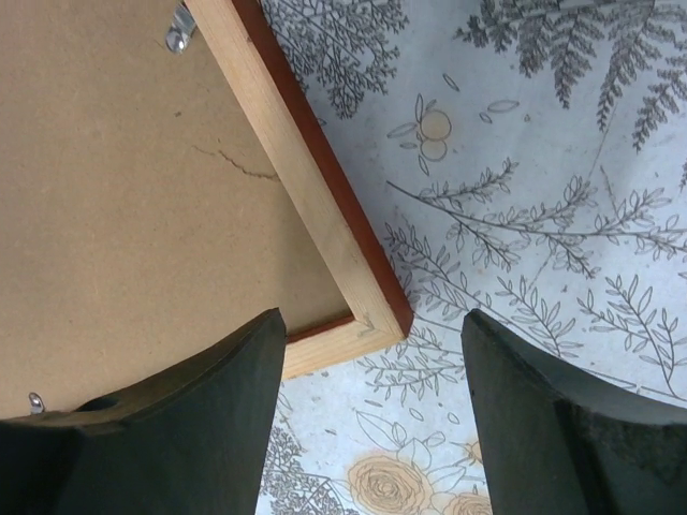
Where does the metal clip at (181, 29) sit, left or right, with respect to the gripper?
left
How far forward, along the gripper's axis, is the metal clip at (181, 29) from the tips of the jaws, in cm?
7.4
